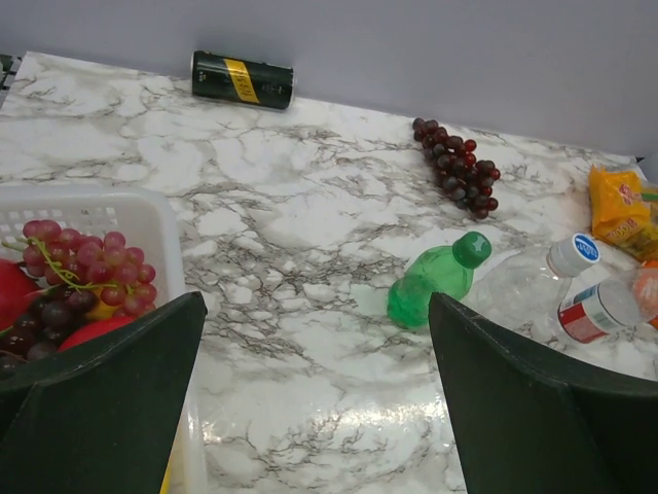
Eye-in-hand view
Operator: Panning which way, right or left, would bring the cap at pixel <471, 249> through the centre of the view before it exits?
Robot: right
Operator: Were the photo reflected across its horizontal midline, where would the green bottle at pixel <444, 268> end up, right or left?
Robot: right
Operator: A card covers exactly one half of the image, left or right. Which half must it be if the green bottle at pixel <444, 268> is showing?
Robot: left
